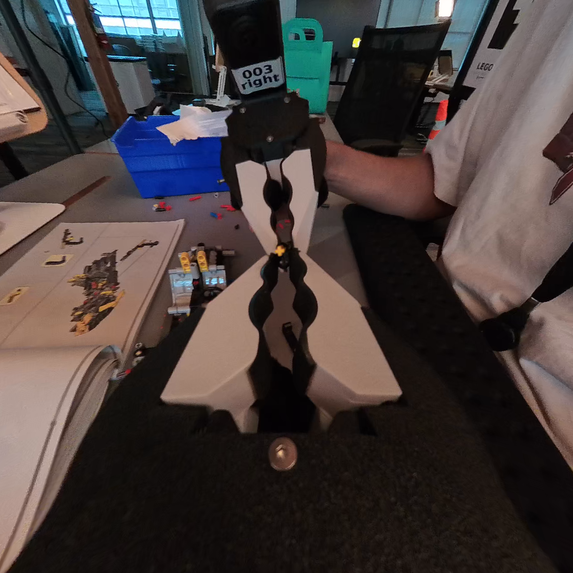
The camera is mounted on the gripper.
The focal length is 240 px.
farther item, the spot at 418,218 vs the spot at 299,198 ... the spot at 418,218
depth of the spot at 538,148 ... 22 centimetres
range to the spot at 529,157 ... 23 centimetres
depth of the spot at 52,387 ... 17 centimetres
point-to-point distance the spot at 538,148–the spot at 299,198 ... 24 centimetres
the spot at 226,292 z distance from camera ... 10 centimetres
